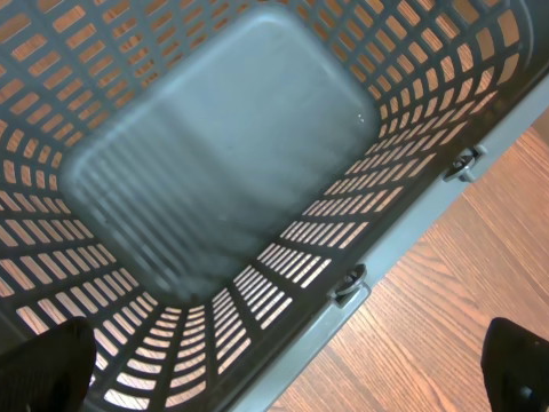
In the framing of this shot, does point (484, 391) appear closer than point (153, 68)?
No

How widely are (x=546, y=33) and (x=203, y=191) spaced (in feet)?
1.156

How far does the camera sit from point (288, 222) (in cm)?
45.9

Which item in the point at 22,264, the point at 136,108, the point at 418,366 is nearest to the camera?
the point at 22,264

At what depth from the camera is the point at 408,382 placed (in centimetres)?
49.1

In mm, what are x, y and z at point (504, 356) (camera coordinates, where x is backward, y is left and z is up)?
(-82, -52, -34)

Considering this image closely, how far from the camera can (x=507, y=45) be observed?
278mm

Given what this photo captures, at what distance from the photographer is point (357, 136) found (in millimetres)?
483

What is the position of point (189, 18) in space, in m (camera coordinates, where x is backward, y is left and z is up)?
(-0.399, 0.091, 0.201)

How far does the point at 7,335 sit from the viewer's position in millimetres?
188

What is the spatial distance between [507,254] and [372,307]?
0.734 ft

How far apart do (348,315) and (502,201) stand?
0.456 metres

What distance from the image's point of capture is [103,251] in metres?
0.404

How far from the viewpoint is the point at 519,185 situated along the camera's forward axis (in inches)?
21.58

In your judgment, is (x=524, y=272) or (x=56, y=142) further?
(x=524, y=272)

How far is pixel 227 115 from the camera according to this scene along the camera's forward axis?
46.1 cm

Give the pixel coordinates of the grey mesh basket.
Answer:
[453,172]

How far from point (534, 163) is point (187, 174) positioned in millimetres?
516
